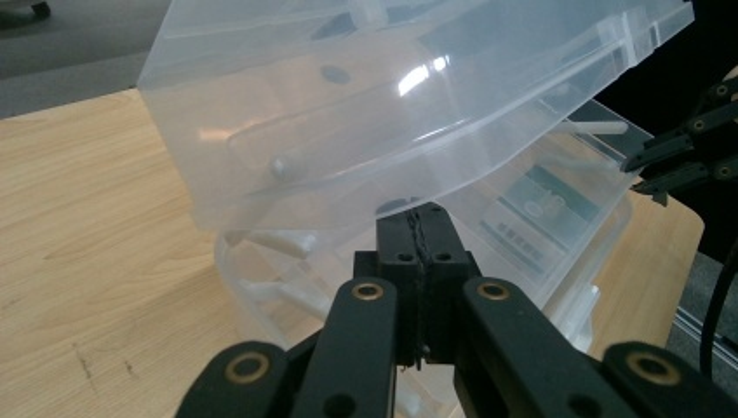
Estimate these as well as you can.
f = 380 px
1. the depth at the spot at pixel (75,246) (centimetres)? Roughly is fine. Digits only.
31
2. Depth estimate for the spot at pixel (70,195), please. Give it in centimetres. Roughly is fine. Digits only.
34
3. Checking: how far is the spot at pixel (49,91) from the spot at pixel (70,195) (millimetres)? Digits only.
1217
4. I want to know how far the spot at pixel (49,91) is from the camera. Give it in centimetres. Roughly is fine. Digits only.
121
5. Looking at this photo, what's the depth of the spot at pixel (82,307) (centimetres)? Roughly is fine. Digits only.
28
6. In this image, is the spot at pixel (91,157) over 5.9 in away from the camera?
Yes.
